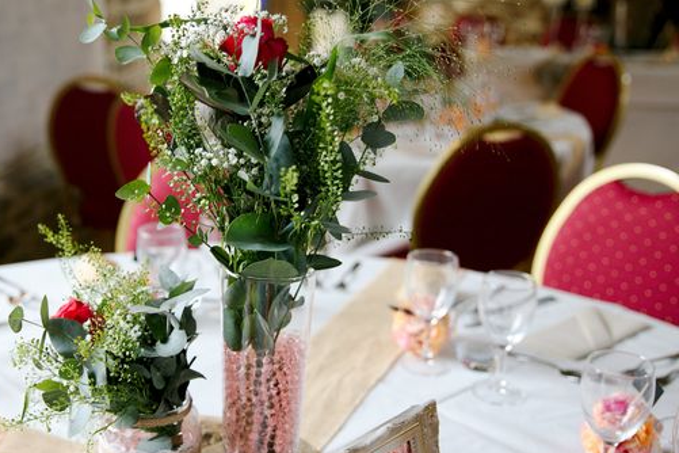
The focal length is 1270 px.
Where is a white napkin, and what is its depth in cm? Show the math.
Pixel: (582, 334)
Edges: (518, 349), (644, 322)
Apparent size = sqrt((644 - 518)^2 + (349 - 322)^2) = 129 px
True size ≈ 18.2 cm
Depth = focal length * true size / apparent size = 1270 * 18.2 / 129 = 179.2 cm
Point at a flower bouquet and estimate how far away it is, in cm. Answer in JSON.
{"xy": [263, 185], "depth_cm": 120.9}
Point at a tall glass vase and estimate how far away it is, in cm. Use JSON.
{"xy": [264, 380], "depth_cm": 127.9}
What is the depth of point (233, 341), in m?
1.27
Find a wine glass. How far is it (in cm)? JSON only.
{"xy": [613, 421], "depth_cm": 141.2}
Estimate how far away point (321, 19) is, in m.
1.25
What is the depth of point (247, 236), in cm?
120.8
